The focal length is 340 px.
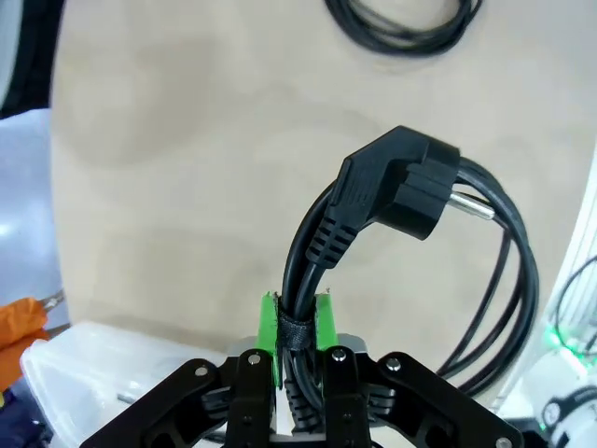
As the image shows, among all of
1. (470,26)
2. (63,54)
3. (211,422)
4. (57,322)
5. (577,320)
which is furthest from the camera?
(57,322)

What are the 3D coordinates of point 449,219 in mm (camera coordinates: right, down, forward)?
(141, -10, 294)

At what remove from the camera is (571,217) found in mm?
275

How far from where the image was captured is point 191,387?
0.298 ft

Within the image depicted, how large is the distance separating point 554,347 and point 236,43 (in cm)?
68.3

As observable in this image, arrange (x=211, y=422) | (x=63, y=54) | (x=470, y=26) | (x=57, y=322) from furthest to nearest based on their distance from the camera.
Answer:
1. (x=57, y=322)
2. (x=63, y=54)
3. (x=470, y=26)
4. (x=211, y=422)

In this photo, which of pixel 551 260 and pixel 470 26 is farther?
pixel 551 260

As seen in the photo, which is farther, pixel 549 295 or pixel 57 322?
pixel 57 322

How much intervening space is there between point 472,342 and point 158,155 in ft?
1.276

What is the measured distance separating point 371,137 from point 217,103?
0.459 ft

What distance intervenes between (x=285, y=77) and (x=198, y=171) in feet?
0.387

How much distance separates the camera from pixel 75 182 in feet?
1.072

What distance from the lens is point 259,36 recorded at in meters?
0.261

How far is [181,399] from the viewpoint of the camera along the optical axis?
0.086 meters

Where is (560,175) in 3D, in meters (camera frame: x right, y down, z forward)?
(0.263, -0.055, 0.264)

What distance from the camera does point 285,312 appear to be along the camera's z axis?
0.136 meters

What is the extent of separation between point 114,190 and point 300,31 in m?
0.246

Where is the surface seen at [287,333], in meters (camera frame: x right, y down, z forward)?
(-0.004, 0.043, 0.136)

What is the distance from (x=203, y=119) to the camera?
290 millimetres

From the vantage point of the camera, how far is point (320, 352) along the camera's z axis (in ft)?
0.367

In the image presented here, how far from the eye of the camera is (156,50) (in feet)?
0.894

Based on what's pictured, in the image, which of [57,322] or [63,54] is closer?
[63,54]

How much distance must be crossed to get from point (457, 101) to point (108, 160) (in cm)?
34.5
